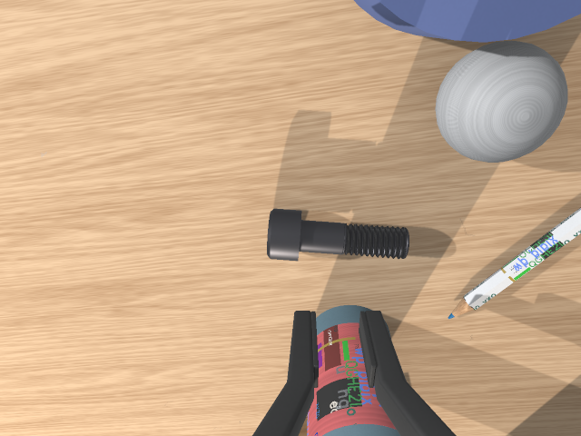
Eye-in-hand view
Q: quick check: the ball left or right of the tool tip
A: Right.
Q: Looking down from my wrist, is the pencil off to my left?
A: Nope.
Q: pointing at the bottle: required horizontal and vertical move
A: 0.7 cm right and 4.8 cm down.
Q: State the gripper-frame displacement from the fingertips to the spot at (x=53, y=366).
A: 17.5 cm left, 10.6 cm down and 6.8 cm forward.
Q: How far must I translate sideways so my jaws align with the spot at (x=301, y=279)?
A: 1.2 cm left.
